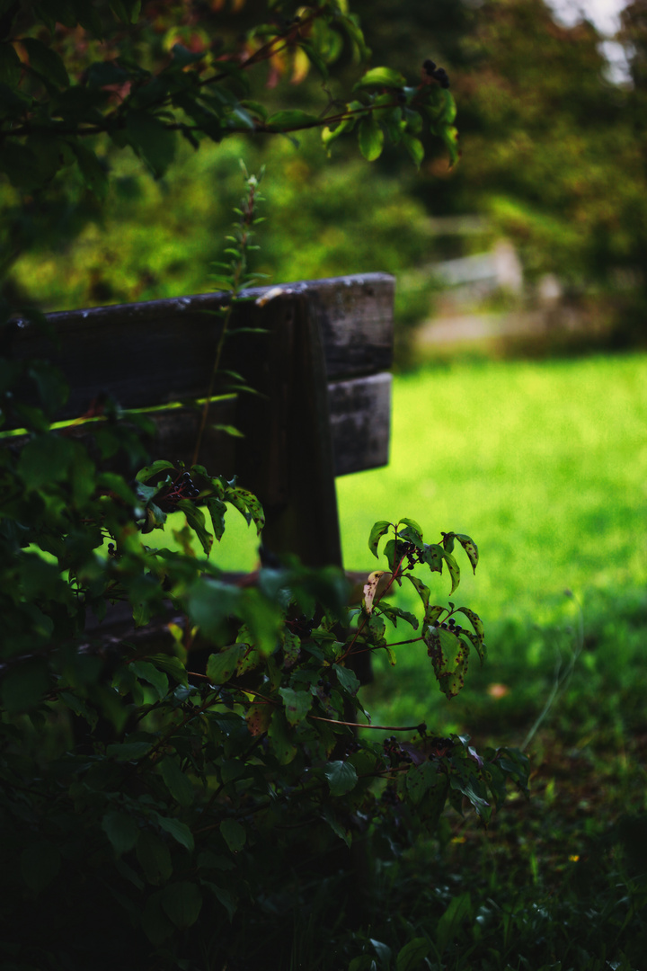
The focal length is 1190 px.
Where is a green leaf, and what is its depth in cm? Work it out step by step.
Pixel: (150, 141)
Opposite edges: (133, 111), (167, 168)
Apparent size = √((167 − 133)² + (168 − 111)²) = 66 px
Physical size ≈ 6.4 cm
Distance from the camera = focal length × physical size ÷ apparent size = 1190 × 6.4 ÷ 66 = 115.4 cm
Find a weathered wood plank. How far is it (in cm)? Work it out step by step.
Pixel: (344, 421)
Opposite edges: (155, 440), (389, 421)
Apparent size = √((389 − 155)² + (440 − 421)²) = 235 px
Physical size ≈ 36.6 cm
Distance from the camera = focal length × physical size ÷ apparent size = 1190 × 36.6 ÷ 235 = 185.3 cm
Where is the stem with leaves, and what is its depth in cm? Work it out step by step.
Pixel: (233, 279)
Opposite edges: (195, 462), (261, 171)
Apparent size = √((261 − 195)² + (462 − 171)²) = 298 px
Physical size ≈ 41.1 cm
Distance from the camera = focal length × physical size ÷ apparent size = 1190 × 41.1 ÷ 298 = 164.1 cm
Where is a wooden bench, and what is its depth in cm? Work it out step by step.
Pixel: (278, 363)
Opposite edges: (19, 328), (388, 427)
Apparent size = √((388 − 19)² + (427 − 328)²) = 382 px
Physical size ≈ 54.6 cm
Distance from the camera = focal length × physical size ÷ apparent size = 1190 × 54.6 ÷ 382 = 170.1 cm
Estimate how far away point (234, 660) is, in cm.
137.4
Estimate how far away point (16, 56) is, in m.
1.284
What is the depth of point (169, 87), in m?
1.185
